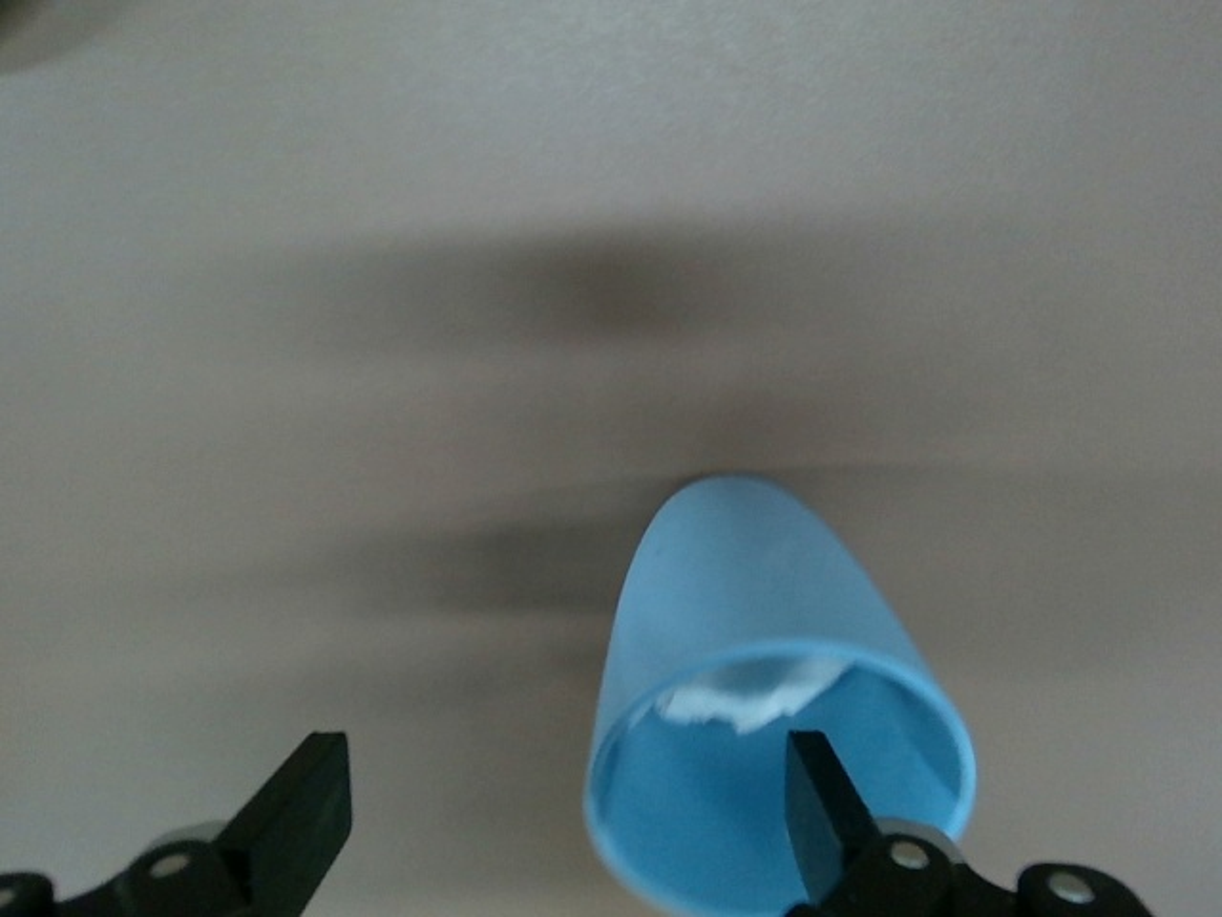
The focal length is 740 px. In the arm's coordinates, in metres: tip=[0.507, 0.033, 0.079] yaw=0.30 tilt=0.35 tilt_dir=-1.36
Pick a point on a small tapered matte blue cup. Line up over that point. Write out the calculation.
Small tapered matte blue cup: at (753, 635)
Spot straight below the gripper: (593, 546)
Gap right in the picture: about 0.039 m
Gap up in the picture: about 0.030 m, ignoring height (the point only appears below the landing spot because of the viewpoint)
Picture right, in the arm's axes = (cos(yaw), sin(yaw)) = (cos(0.30), sin(0.30)) = (0.955, 0.296)
Picture up, in the arm's axes = (-sin(yaw), cos(yaw)) = (-0.296, 0.955)
Move = gap right * picture right + gap up * picture up = 0.039 * (0.955, 0.296) + 0.030 * (-0.296, 0.955) = (0.028, 0.040) m
Target = tip + move = (0.507, 0.033) + (0.028, 0.040) = (0.535, 0.073) m
Distance to move = sqrt(0.028^2 + 0.040^2) = 0.049 m
Already lined up (within 0.02 m)? 0.049 >= 0.02, so no
